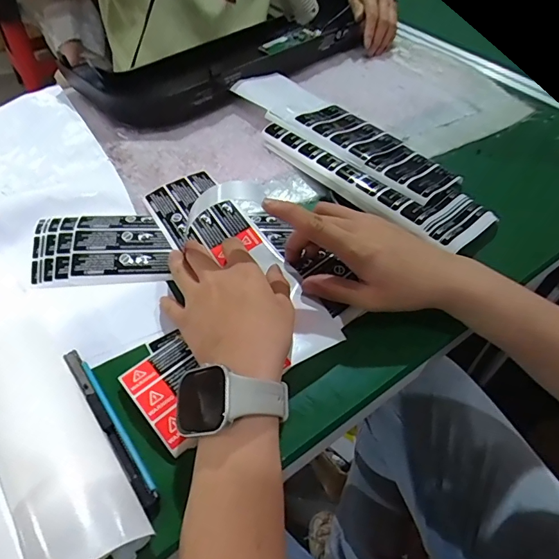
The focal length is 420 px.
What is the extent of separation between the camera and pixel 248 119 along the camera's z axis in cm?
54.0

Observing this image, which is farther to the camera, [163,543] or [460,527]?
[460,527]

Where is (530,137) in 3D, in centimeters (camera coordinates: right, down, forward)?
(31.2, -17.7, 52.6)

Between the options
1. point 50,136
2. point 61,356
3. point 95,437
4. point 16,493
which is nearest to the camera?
point 16,493

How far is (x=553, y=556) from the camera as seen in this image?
400mm

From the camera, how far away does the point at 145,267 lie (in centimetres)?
39.1

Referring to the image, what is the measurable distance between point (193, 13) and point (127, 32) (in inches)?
6.09

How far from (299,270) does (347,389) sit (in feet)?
0.367

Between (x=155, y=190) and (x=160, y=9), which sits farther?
(x=160, y=9)

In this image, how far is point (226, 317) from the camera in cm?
28.9

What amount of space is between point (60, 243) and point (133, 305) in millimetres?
95

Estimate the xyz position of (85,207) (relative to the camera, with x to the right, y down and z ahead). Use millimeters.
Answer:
(-193, -71, 421)

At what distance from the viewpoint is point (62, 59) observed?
54.8cm

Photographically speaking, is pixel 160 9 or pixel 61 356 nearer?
pixel 61 356

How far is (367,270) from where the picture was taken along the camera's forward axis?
1.043 ft

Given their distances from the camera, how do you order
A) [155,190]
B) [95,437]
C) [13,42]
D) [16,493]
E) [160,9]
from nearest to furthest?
[16,493], [95,437], [155,190], [160,9], [13,42]

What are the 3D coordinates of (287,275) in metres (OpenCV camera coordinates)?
(0.007, -0.003, 0.373)

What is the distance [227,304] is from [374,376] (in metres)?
0.126

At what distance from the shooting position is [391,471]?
0.546 meters

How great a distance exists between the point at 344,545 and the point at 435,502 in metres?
0.254

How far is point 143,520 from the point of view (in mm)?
253

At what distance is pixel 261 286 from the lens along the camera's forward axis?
0.306 metres

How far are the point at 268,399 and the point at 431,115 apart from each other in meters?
0.446
